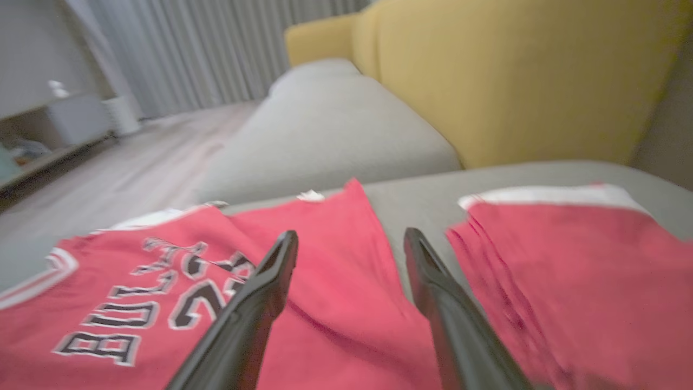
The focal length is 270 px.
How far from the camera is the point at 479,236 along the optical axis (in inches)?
7.54

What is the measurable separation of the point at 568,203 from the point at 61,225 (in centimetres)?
192.4

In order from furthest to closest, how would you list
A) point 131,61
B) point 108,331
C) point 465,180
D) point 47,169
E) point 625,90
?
point 131,61 > point 47,169 > point 625,90 > point 465,180 > point 108,331

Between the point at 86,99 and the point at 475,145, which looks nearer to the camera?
the point at 475,145

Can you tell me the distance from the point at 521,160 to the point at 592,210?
0.320 meters

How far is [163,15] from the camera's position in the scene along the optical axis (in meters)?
2.788

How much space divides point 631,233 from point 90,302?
45.9cm

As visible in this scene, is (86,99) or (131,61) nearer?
(86,99)

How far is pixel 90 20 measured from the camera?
2.633 meters

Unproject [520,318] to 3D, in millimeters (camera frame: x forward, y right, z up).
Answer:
(158, 103, -61)

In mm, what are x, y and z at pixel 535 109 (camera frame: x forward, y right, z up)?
(432, 308, 177)

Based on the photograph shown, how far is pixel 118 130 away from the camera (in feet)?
8.600

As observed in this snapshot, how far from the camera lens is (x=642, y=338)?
0.127 meters

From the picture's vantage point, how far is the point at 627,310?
0.445ft

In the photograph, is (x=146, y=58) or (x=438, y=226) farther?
(x=146, y=58)

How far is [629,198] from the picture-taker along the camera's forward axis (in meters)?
0.210

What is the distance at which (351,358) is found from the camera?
0.550 feet

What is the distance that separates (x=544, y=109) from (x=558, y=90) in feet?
0.104

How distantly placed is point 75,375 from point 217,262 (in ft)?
0.411

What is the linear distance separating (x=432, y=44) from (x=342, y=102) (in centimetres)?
29.5

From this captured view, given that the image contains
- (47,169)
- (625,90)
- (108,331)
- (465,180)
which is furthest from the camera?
(47,169)

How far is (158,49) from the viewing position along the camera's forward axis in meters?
2.952

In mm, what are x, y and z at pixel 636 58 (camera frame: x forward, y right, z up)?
(386, 446, 246)
